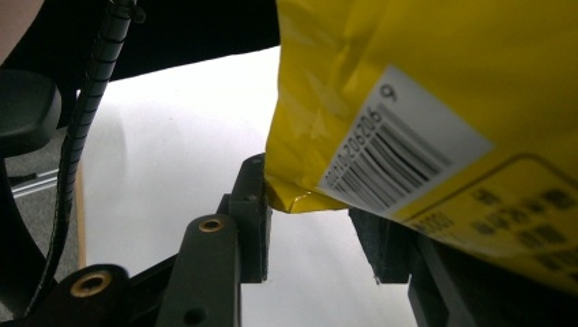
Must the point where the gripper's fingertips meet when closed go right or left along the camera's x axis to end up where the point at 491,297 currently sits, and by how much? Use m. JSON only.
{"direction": "right", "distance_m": 0.027}

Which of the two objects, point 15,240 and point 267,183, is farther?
point 15,240

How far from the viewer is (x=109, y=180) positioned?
0.803 feet

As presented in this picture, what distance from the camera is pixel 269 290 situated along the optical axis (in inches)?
7.50

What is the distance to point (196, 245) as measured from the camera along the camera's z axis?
0.064m

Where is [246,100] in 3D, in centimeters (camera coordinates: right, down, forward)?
(-4.5, -6.6, 31.2)

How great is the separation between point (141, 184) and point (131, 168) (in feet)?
0.070

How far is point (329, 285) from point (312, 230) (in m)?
0.040

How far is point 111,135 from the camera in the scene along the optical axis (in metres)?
0.277

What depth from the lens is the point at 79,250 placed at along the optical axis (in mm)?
207

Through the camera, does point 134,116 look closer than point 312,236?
No

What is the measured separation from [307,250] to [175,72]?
0.258 metres

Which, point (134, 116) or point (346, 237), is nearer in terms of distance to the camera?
point (346, 237)

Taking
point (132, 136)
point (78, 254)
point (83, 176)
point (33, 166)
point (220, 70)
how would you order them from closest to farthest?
1. point (78, 254)
2. point (83, 176)
3. point (132, 136)
4. point (220, 70)
5. point (33, 166)

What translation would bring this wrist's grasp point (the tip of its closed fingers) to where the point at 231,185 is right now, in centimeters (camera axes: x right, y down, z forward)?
(-5.6, 1.2, 13.0)

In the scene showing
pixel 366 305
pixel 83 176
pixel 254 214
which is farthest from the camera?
pixel 83 176

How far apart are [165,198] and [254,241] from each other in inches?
7.12

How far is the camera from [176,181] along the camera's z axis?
24.4 centimetres

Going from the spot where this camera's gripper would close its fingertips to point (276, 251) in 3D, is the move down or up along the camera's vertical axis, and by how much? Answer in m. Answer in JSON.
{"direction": "down", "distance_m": 0.055}

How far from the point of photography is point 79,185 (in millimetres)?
240

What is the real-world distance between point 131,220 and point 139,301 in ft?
0.598

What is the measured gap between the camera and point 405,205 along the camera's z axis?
0.059 meters

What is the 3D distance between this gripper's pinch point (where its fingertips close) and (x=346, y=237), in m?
0.118

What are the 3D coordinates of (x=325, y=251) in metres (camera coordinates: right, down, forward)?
(0.026, 0.062, 0.208)

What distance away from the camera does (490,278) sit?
0.055 meters

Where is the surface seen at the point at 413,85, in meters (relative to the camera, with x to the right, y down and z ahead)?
(0.017, -0.011, 0.041)

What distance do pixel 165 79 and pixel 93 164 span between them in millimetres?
127
